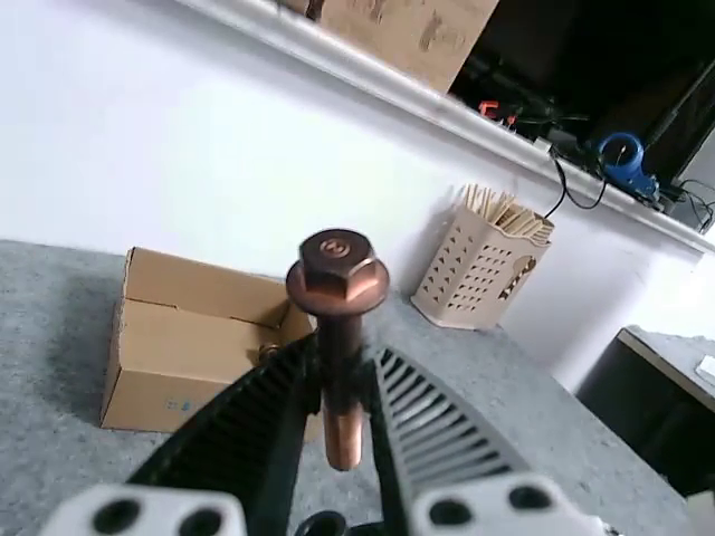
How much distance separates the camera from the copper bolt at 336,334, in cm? Around 11.2 centimeters
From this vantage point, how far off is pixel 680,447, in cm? Around 92.9 centimeters
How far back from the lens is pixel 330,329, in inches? Around 4.4 inches
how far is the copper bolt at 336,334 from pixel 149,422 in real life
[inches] Around 10.2 inches
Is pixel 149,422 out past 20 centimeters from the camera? Yes
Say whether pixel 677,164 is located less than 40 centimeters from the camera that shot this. No
